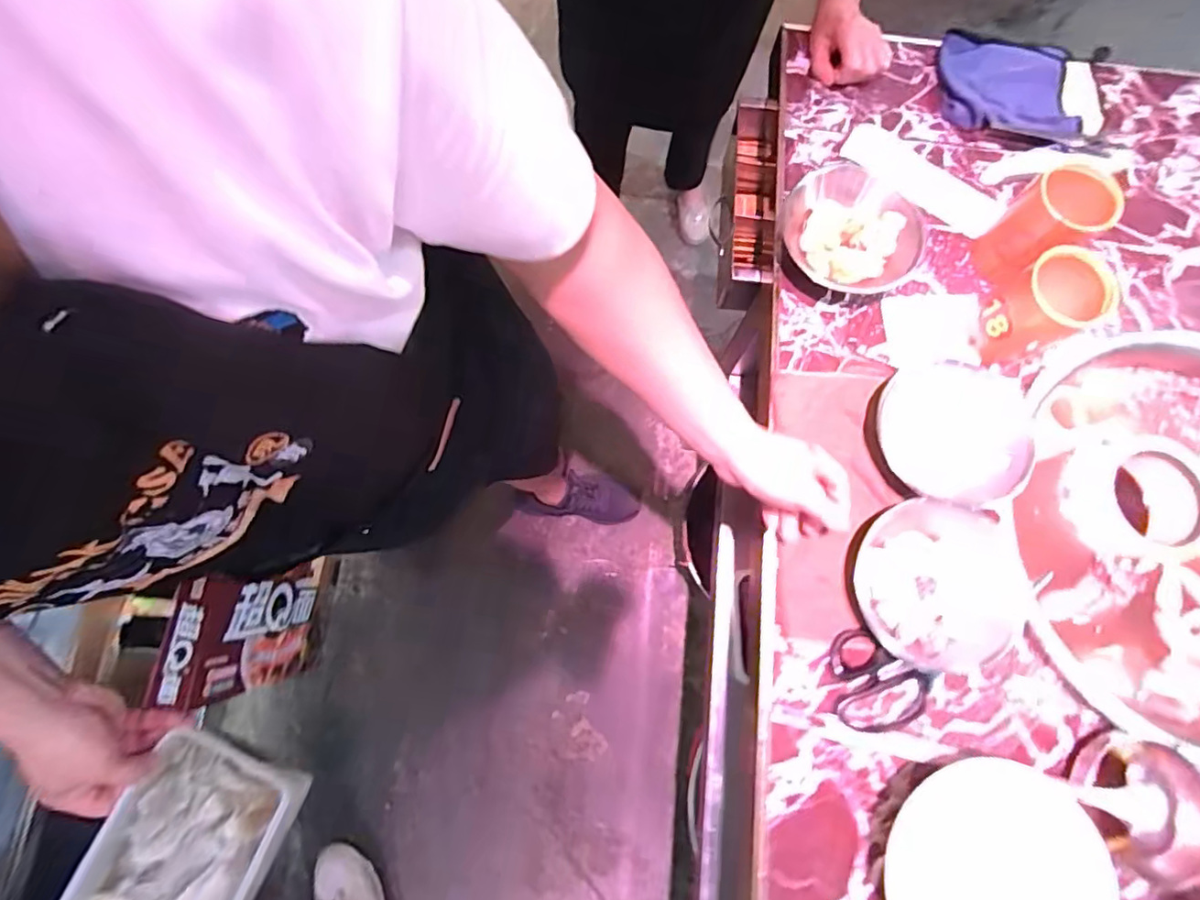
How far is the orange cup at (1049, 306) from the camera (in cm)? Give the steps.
Opposite edges: (978, 343), (1117, 279)
Physical size ~ 15.6 cm
Size in the image = sqrt((1117 - 978)**2 + (343 - 279)**2) = 153 px
Focal length ~ 590 px
Distance from the camera = focal length * physical size / size in the image = 590 * 15.6 / 153 = 60.2 cm
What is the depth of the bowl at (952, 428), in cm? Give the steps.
Opposite edges: (870, 434), (1034, 434)
Physical size ~ 16.4 cm
Size in the image = 1034 - 870 = 164 px
Distance from the camera = focal length * physical size / size in the image = 590 * 16.4 / 164 = 59.0 cm
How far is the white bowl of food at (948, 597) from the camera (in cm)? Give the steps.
Opposite edges: (847, 586), (1026, 586)
Physical size ~ 17.0 cm
Size in the image = 1026 - 847 = 179 px
Distance from the camera = focal length * physical size / size in the image = 590 * 17.0 / 179 = 56.0 cm
